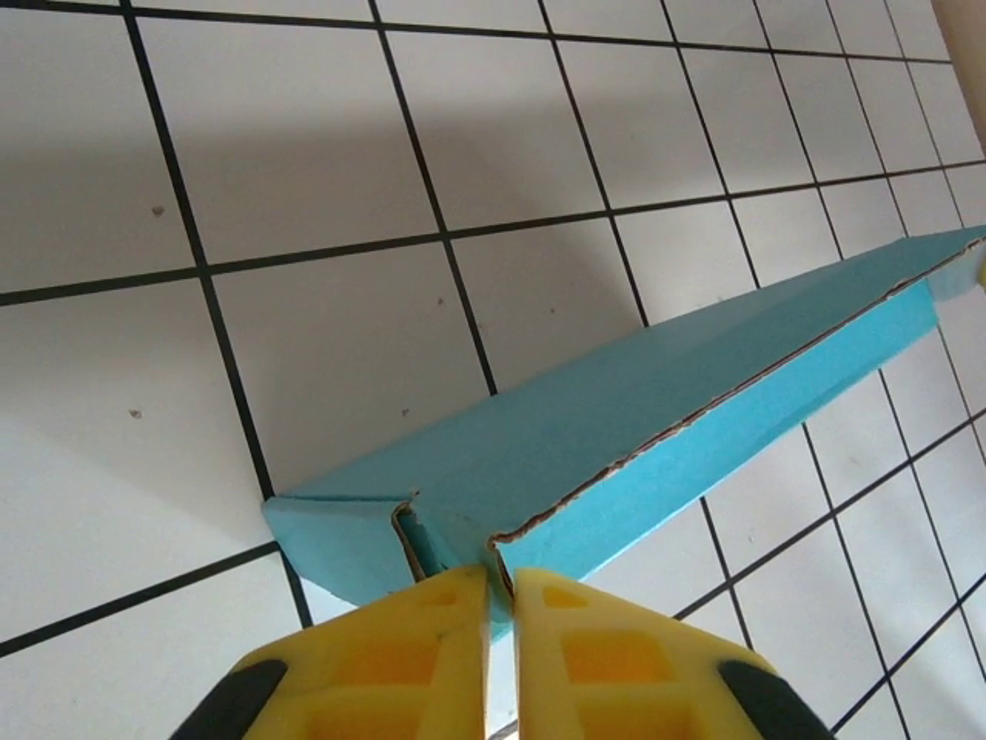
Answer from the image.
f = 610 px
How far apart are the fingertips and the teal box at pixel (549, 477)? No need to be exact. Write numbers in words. Two centimetres.
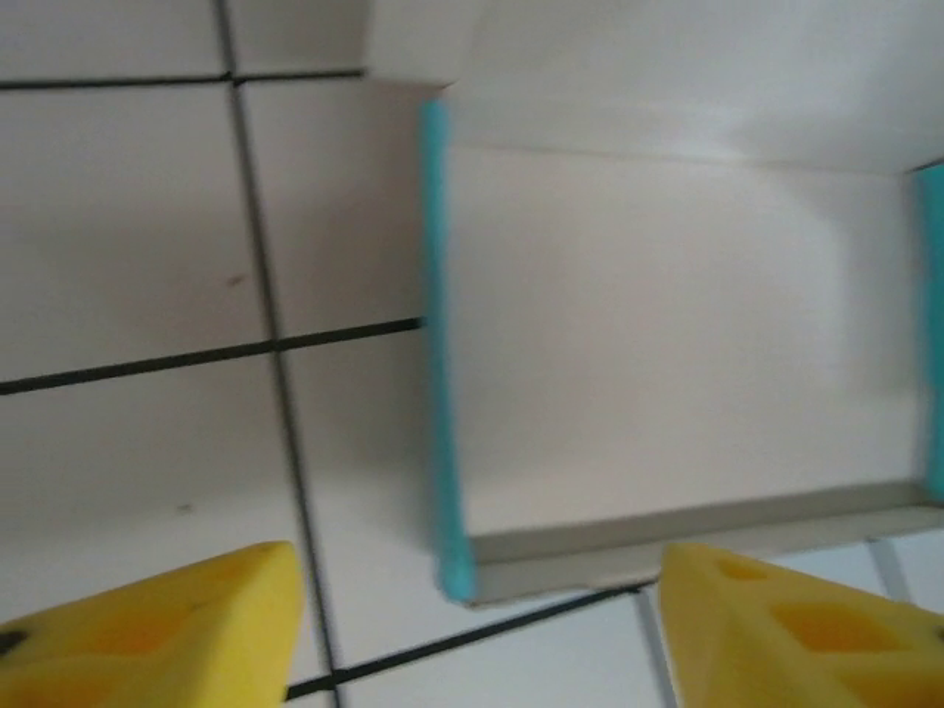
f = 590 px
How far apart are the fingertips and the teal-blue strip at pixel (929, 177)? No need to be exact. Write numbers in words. Twenty-nine centimetres.
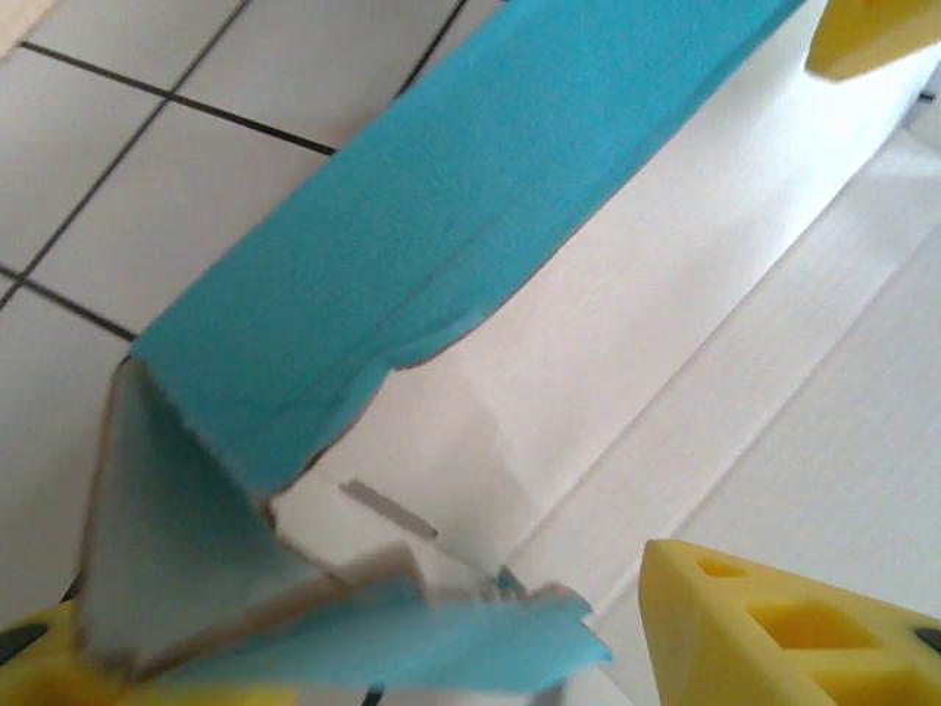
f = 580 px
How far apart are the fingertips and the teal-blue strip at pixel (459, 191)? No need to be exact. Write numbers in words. Six centimetres.
